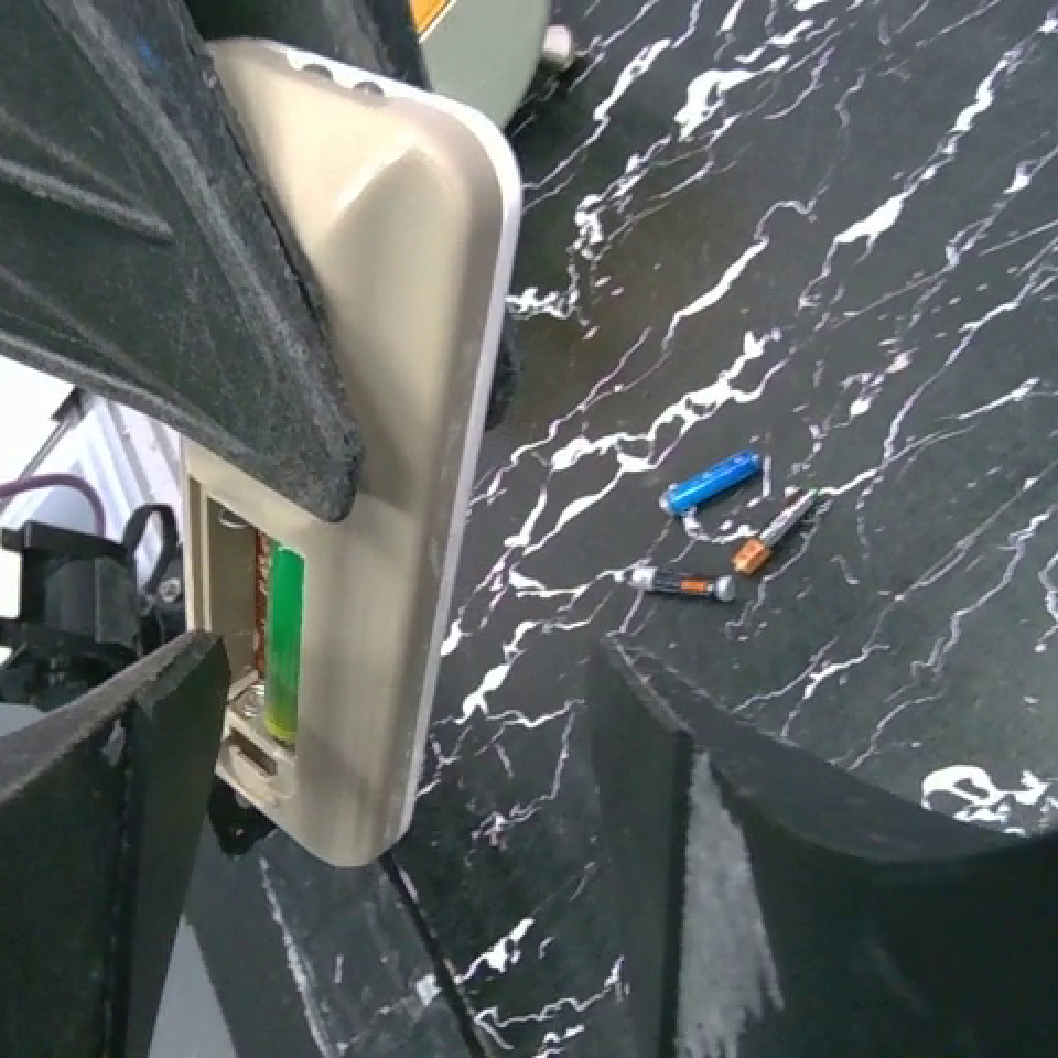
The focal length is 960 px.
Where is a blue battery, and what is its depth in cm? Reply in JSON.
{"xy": [739, 468], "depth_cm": 39.4}
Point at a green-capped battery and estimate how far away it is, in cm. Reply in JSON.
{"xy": [283, 563], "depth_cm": 13.6}
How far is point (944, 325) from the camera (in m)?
0.369
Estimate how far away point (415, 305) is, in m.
0.104
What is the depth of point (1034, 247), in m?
0.357
